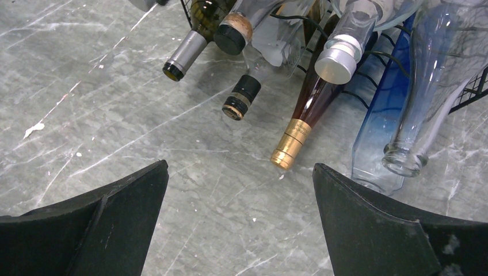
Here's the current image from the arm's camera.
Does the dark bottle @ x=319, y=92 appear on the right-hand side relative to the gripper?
yes

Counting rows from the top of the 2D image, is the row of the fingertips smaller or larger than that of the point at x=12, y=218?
smaller

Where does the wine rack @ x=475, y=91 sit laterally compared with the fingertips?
22.4 cm to the right

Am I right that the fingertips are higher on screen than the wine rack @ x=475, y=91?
no

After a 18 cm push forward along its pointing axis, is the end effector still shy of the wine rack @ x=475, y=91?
no

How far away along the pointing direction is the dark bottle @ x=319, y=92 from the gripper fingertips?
17.1 cm

